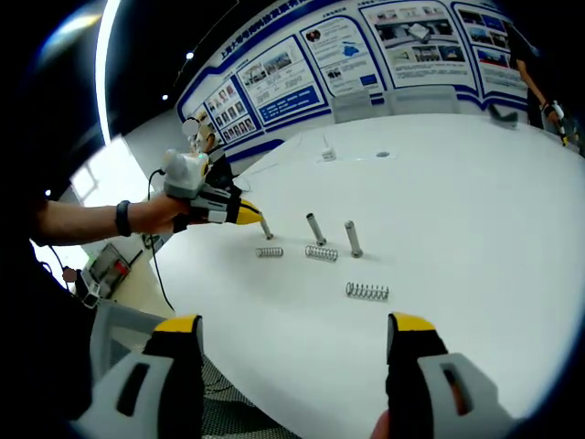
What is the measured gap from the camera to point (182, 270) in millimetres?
427

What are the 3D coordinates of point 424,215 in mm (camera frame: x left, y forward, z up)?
(-205, 257, 18)

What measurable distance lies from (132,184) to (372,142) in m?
4.536

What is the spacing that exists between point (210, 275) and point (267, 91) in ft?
8.937

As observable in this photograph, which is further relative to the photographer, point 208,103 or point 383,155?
point 208,103

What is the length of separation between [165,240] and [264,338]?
53.29 inches

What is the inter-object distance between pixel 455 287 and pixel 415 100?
100.4 centimetres

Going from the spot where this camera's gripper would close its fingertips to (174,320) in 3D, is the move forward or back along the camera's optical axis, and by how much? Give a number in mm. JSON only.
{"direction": "back", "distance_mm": 39}

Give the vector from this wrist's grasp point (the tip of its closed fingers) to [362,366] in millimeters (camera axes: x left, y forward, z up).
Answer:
(-62, 19, -76)

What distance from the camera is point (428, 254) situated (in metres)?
0.205

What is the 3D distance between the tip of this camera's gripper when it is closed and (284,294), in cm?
13.7

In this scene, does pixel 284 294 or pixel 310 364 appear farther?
pixel 284 294

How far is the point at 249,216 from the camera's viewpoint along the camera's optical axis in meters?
0.327

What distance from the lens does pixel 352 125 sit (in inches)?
34.40

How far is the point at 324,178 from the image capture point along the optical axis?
0.489 m

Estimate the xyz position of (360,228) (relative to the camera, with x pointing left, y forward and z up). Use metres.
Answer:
(-0.105, 0.298, -0.003)

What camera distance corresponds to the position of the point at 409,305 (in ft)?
0.560

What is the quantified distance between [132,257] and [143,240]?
2.471 metres

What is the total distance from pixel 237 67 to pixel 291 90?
103.3 centimetres

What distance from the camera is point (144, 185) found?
322.4 cm

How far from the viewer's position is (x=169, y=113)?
337.4cm

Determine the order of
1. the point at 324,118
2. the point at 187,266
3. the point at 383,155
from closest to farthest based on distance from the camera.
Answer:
the point at 187,266 → the point at 383,155 → the point at 324,118

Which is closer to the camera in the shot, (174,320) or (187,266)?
(174,320)

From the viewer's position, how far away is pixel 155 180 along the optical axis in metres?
3.414

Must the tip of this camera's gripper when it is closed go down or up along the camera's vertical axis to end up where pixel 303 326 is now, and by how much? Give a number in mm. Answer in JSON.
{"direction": "down", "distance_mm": 58}

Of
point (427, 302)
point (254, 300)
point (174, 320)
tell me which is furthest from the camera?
point (254, 300)

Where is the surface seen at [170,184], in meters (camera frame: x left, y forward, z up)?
(0.195, 0.250, 0.066)
